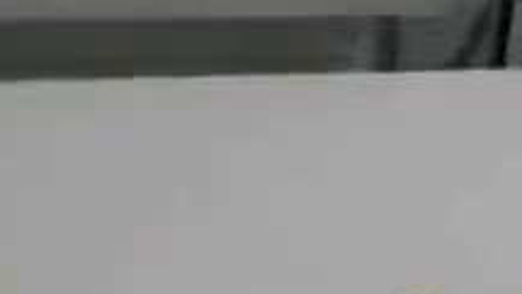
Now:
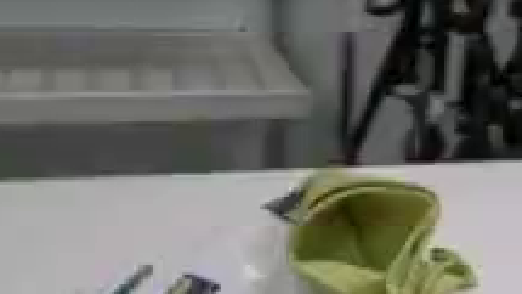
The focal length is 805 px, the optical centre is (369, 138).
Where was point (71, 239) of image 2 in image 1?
[299, 150]
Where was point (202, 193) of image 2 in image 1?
[427, 96]
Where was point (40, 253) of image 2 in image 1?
[269, 168]
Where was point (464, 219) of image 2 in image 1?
out of view
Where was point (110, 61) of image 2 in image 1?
out of view
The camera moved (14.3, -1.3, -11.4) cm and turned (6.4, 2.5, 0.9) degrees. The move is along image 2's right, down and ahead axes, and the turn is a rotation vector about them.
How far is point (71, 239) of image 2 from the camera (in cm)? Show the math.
Same point in image 1: (299, 150)
Lens distortion: small
Without the rotation = (299, 150) rotated by (-6.4, -2.5, -0.9) degrees = (264, 242)
Shift in x = 264 - 71 = 193 px
Pixels from centre = 264 - 369 = -105 px
Depth = (focal length × move right - pixels from centre × move ahead) / shift = (805 × 14.3 - (-105) × (-11.4)) / 193 = (11511.5 - 1197) / 193 = 10314.5 / 193 = 53.4 cm
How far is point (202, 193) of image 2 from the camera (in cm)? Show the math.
Same point in image 1: (427, 96)
Lens distortion: small
Without the rotation = (427, 96) rotated by (-6.4, -2.5, -0.9) degrees = (392, 185)
Shift in x = 392 - 202 = 190 px
Pixels from centre = 392 - 369 = 23 px
Depth = (focal length × move right - pixels from centre × move ahead) / shift = (805 × 14.3 - 23 × (-11.4)) / 190 = (11511.5 - (-262.2)) / 190 = 11773.7 / 190 = 62.0 cm
